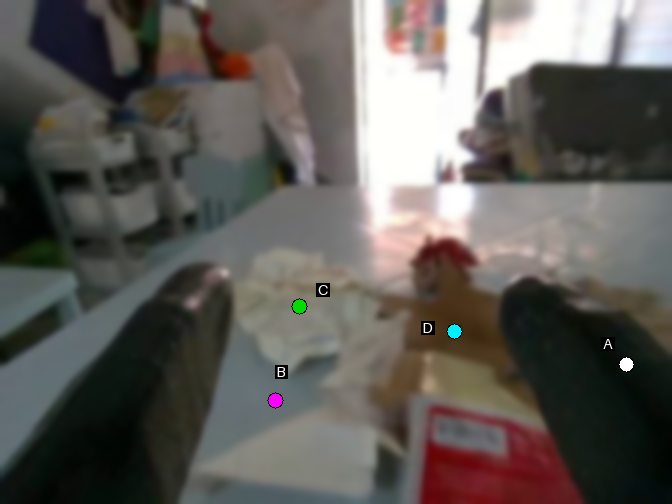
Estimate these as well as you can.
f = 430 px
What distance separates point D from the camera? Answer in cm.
Around 30.4 cm.
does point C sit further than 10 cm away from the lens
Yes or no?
Yes.
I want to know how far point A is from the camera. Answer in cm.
Around 6.6 cm.
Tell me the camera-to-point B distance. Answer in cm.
Around 26.6 cm.
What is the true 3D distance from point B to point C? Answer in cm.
Around 8.8 cm.
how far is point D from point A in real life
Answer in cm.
Around 24.5 cm.
